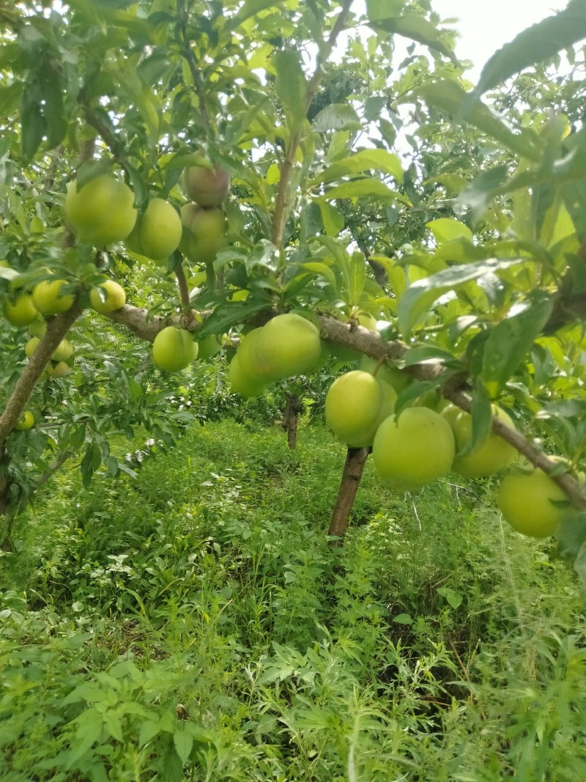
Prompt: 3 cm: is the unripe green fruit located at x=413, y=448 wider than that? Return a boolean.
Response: True

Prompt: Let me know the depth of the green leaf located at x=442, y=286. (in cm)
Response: Close to 34.6 cm.

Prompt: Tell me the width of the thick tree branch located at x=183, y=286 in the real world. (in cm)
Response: Close to 1.0 cm.

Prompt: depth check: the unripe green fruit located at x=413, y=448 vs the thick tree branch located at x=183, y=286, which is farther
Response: My answer is the thick tree branch.

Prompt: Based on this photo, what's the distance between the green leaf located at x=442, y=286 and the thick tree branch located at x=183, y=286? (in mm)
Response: Somewhere around 322 mm.

